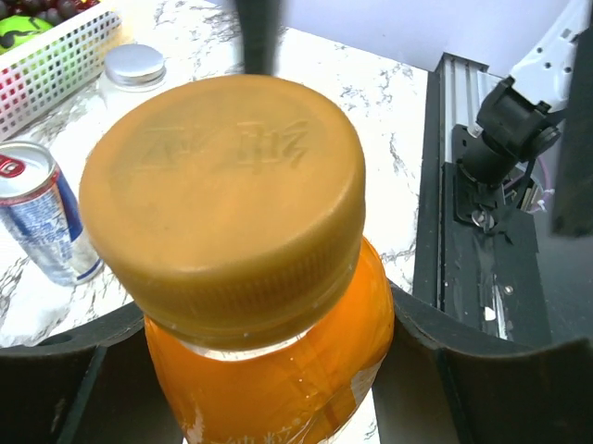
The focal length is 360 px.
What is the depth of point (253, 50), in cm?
7.5
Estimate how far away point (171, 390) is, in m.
0.074
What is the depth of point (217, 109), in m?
0.052
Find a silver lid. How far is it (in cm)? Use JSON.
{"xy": [132, 65], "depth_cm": 32.7}
